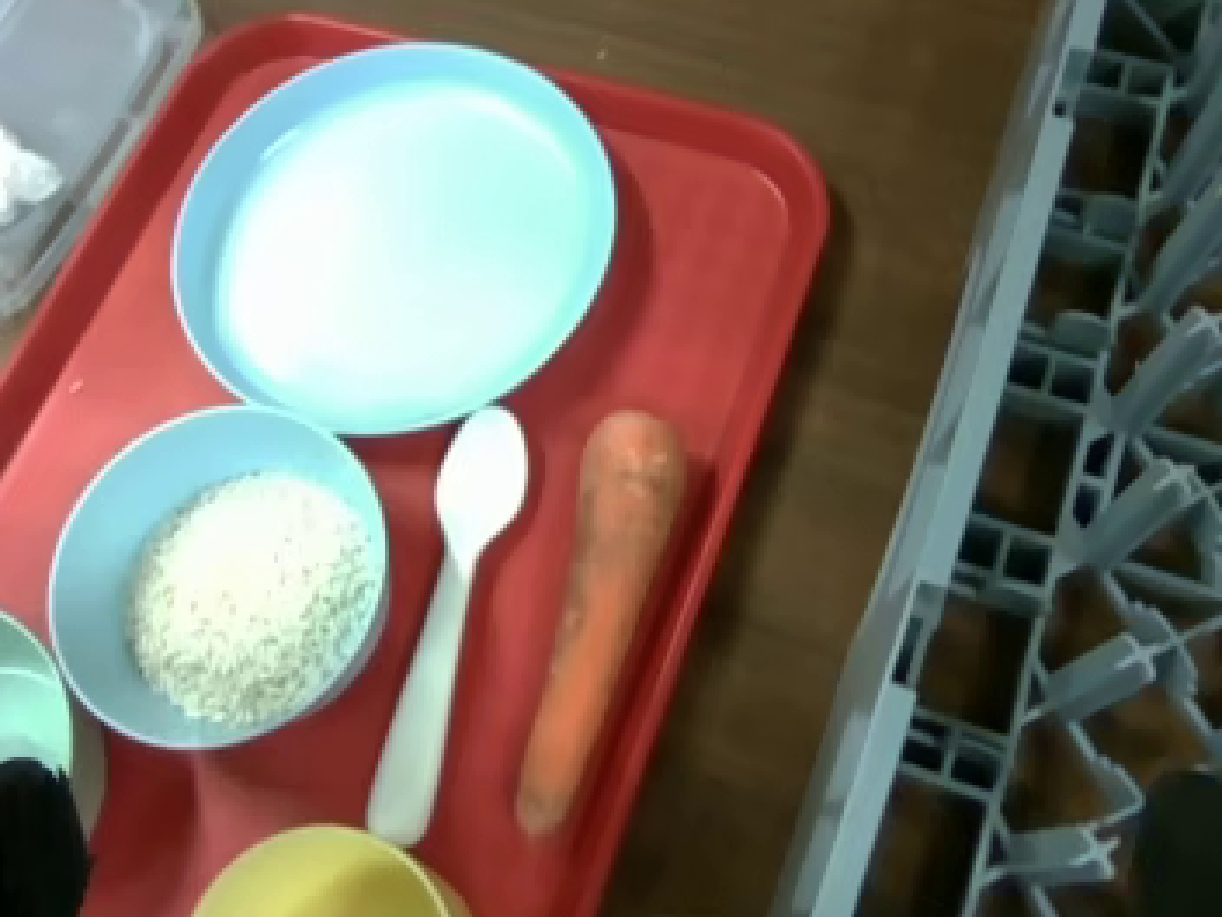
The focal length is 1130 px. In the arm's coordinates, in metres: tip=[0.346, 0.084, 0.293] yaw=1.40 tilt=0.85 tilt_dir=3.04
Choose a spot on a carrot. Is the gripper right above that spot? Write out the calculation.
Carrot: at (630, 460)
Where the gripper would land: (668, 884)
Error right in the image ≈ -0.010 m
Error up in the image ≈ 0.134 m
Image right, in the arm's axes = (cos(yaw), sin(yaw)) = (cos(1.40), sin(1.40)) = (0.170, 0.985)
Image up, in the arm's axes = (-sin(yaw), cos(yaw)) = (-0.985, 0.170)
Move = error right × image right + error up × image up = -0.010 × (0.170, 0.985) + 0.134 × (-0.985, 0.170) = (-0.134, 0.013) m
Target = tip + move = (0.346, 0.084) + (-0.134, 0.013) = (0.212, 0.097) m
Distance to move = √((-0.134)² + 0.013²) = 0.135 m
Lined up (within 0.02 m)? 0.135 ≥ 0.02, so no
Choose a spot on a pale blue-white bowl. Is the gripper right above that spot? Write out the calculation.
Pale blue-white bowl: at (230, 442)
Where the gripper would land: (668, 884)
Error right in the image ≈ -0.156 m
Error up in the image ≈ 0.148 m
Image right, in the arm's axes = (cos(yaw), sin(yaw)) = (cos(1.40), sin(1.40)) = (0.170, 0.985)
Image up, in the arm's axes = (-sin(yaw), cos(yaw)) = (-0.985, 0.170)
Move = error right × image right + error up × image up = -0.156 × (0.170, 0.985) + 0.148 × (-0.985, 0.170) = (-0.172, -0.129) m
Target = tip + move = (0.346, 0.084) + (-0.172, -0.129) = (0.174, -0.045) m
Distance to move = √((-0.172)² + (-0.129)²) = 0.215 m
Lined up (within 0.02 m)? 0.215 ≥ 0.02, so no
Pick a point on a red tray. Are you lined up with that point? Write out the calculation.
Red tray: at (675, 352)
Where the gripper would land: (668, 884)
Error right in the image ≈ 0.006 m
Error up in the image ≈ 0.193 m
Image right, in the arm's axes = (cos(yaw), sin(yaw)) = (cos(1.40), sin(1.40)) = (0.170, 0.985)
Image up, in the arm's axes = (-sin(yaw), cos(yaw)) = (-0.985, 0.170)
Move = error right × image right + error up × image up = 0.006 × (0.170, 0.985) + 0.193 × (-0.985, 0.170) = (-0.189, 0.039) m
Target = tip + move = (0.346, 0.084) + (-0.189, 0.039) = (0.157, 0.123) m
Distance to move = √((-0.189)² + 0.039²) = 0.193 m
Lined up (within 0.02 m)? 0.193 ≥ 0.02, so no
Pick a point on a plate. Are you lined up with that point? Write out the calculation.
Plate: at (397, 217)
Where the gripper would land: (668, 884)
Error right in the image ≈ -0.110 m
Error up in the image ≈ 0.261 m
Image right, in the arm's axes = (cos(yaw), sin(yaw)) = (cos(1.40), sin(1.40)) = (0.170, 0.985)
Image up, in the arm's axes = (-sin(yaw), cos(yaw)) = (-0.985, 0.170)
Move = error right × image right + error up × image up = -0.110 × (0.170, 0.985) + 0.261 × (-0.985, 0.170) = (-0.276, -0.064) m
Target = tip + move = (0.346, 0.084) + (-0.276, -0.064) = (0.070, 0.020) m
Distance to move = √((-0.276)² + (-0.064)²) = 0.283 m
Lined up (within 0.02 m)? 0.283 ≥ 0.02, so no
